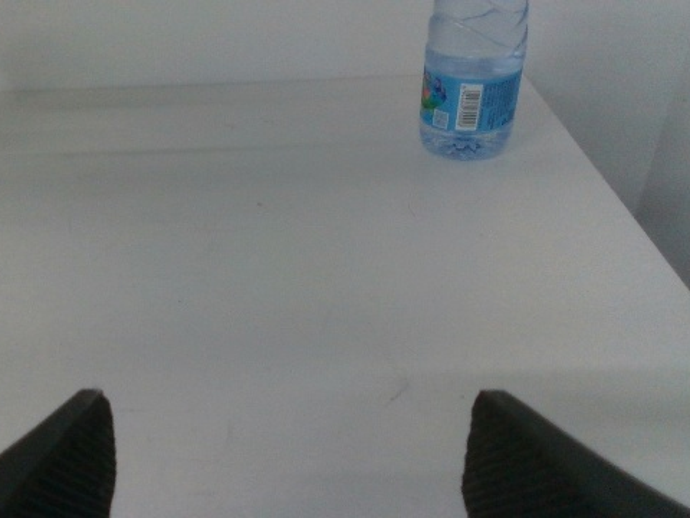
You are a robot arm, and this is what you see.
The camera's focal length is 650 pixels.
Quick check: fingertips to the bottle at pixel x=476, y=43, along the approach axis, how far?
345mm
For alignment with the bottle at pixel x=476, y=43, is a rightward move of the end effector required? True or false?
true
